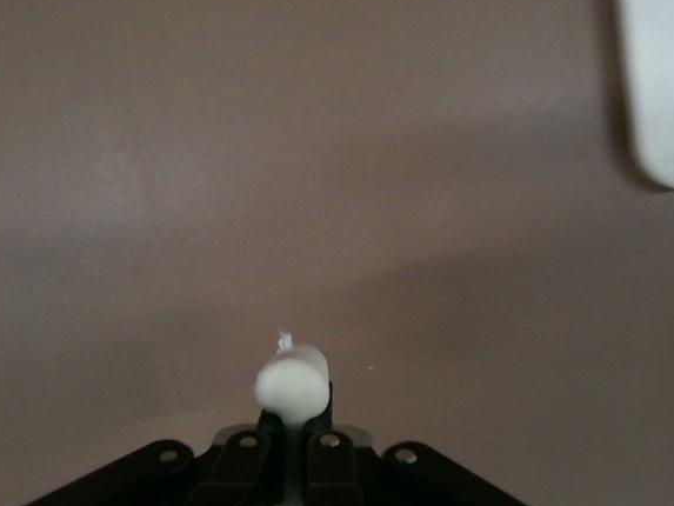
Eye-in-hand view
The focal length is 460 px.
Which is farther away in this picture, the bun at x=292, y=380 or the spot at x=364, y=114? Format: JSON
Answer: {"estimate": "spot at x=364, y=114"}
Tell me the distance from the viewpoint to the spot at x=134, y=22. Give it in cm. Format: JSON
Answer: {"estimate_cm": 25.0}
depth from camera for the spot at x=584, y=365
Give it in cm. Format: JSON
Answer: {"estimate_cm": 28.9}
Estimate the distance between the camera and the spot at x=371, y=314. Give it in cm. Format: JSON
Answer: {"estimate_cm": 28.2}
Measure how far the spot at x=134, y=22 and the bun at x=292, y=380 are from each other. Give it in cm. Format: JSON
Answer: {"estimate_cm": 22.6}
